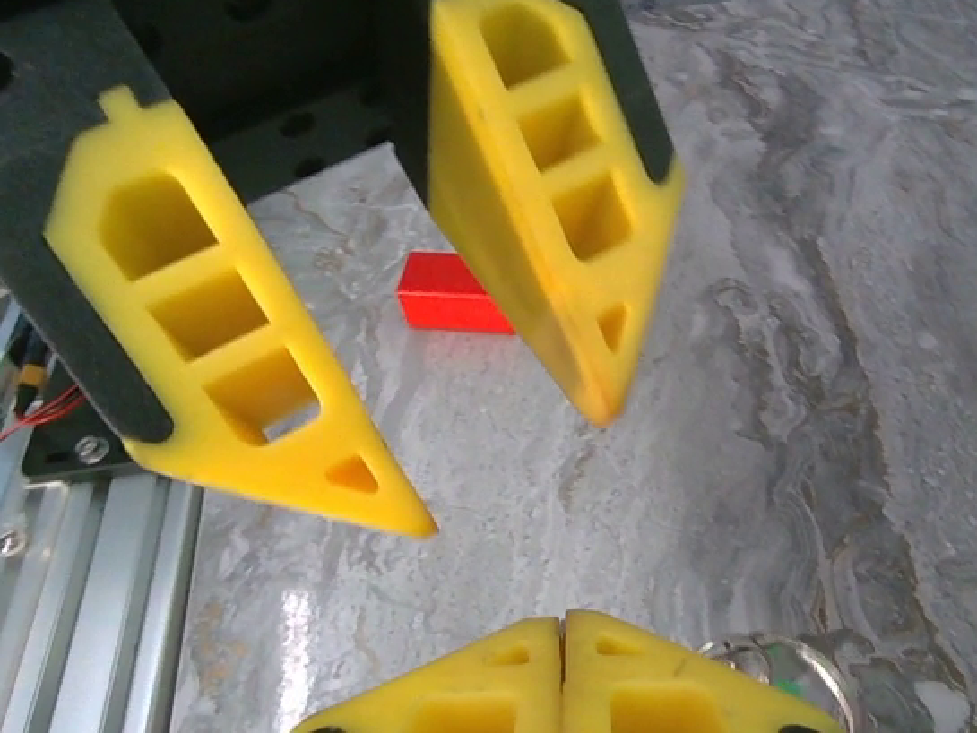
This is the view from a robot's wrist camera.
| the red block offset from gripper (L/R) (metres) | left: 0.059 |
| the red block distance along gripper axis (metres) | 0.271 |
